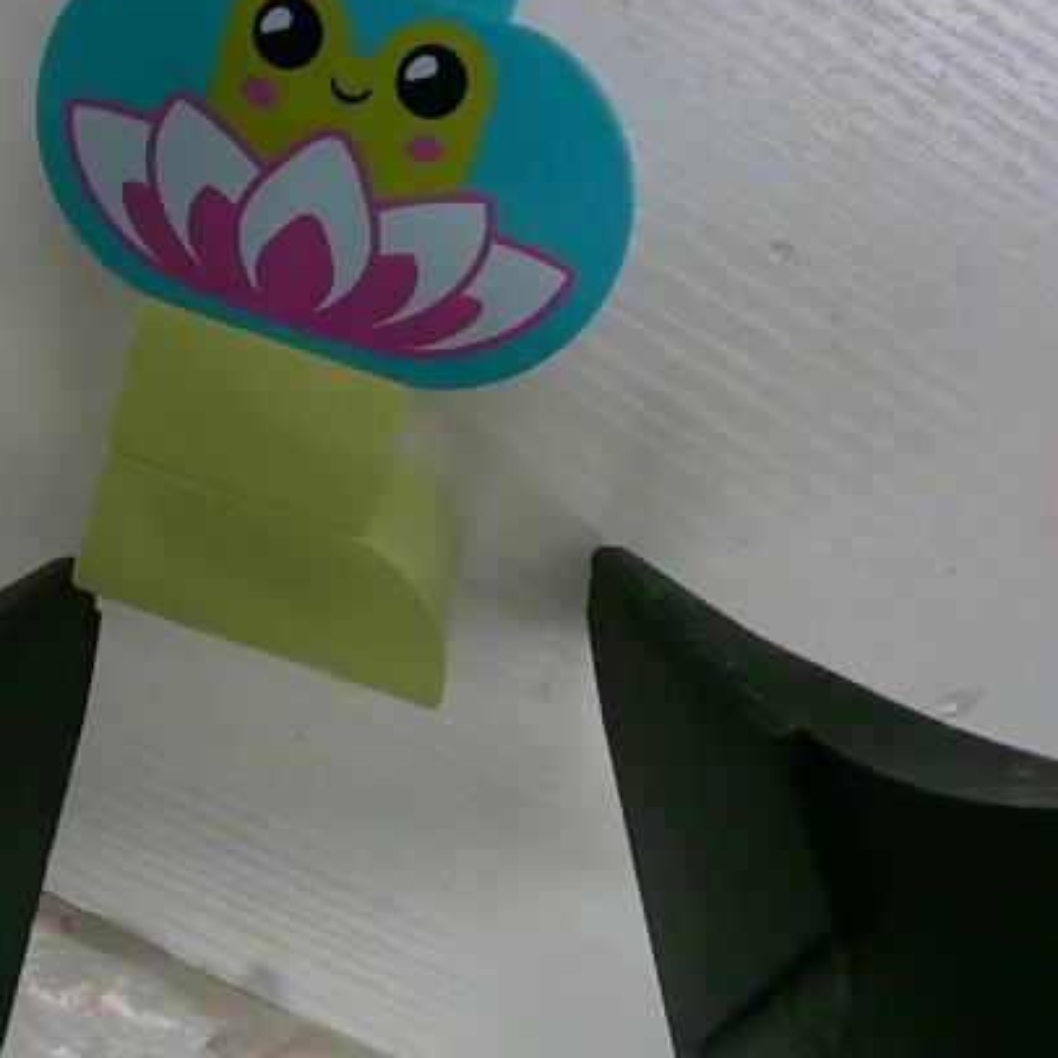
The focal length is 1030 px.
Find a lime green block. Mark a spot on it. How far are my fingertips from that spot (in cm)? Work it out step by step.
Where the fingertips would meet: at (341, 573), depth ≈ 14.9 cm
Lime green block: at (277, 426), depth ≈ 11.6 cm
Forward = object depth - fingertip depth = 11.6 - 14.9 = -3.3 cm
Right of the fingertips ≈ -0.6 cm
Down from the fingertips ≈ -2.1 cm
Total distance = sqrt(forward^2 + right^2 + down^2) = sqrt((-3.3)^2 + (-0.6)^2 + (-2.1)^2) = 4.0 cm
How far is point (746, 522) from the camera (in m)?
0.146
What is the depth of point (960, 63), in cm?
12.3
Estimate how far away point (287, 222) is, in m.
0.108
